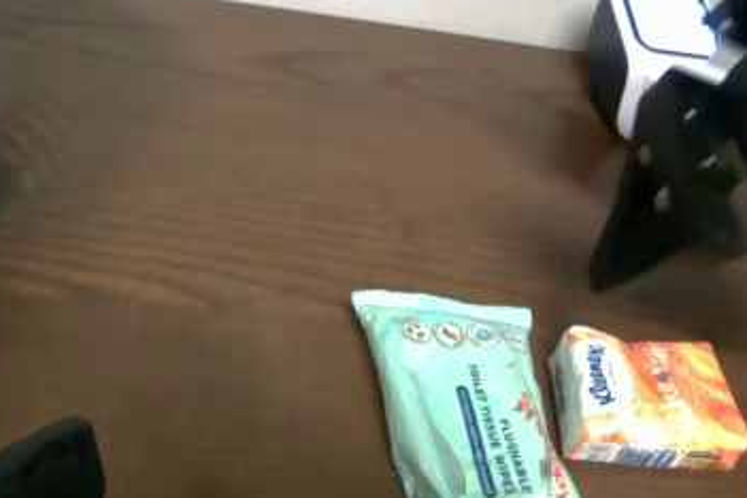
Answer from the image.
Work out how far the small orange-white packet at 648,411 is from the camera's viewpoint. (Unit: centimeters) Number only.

27.6

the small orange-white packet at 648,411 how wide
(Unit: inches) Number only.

2.0

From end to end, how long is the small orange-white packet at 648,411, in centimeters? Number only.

7.5

